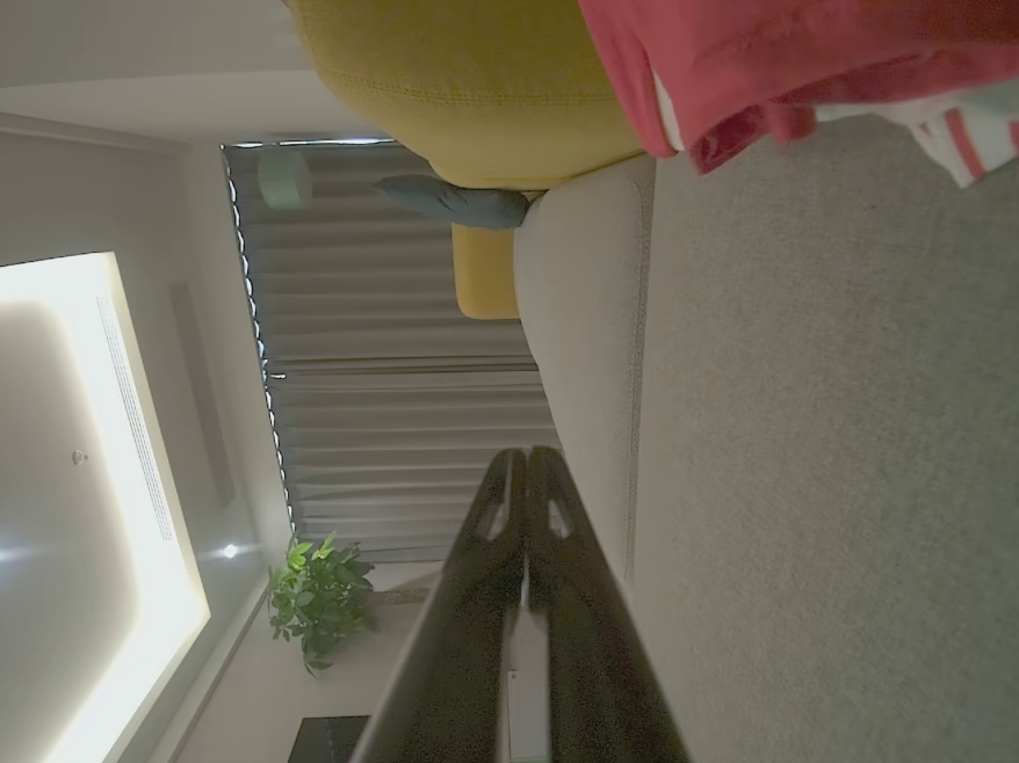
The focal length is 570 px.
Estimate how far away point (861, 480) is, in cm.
17.6
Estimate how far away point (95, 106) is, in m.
2.017
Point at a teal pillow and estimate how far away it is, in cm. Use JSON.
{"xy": [446, 204], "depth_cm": 182.4}
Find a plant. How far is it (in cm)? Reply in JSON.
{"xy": [317, 587], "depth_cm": 360.4}
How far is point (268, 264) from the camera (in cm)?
371.8
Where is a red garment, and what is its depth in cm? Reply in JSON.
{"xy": [766, 36], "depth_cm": 10.8}
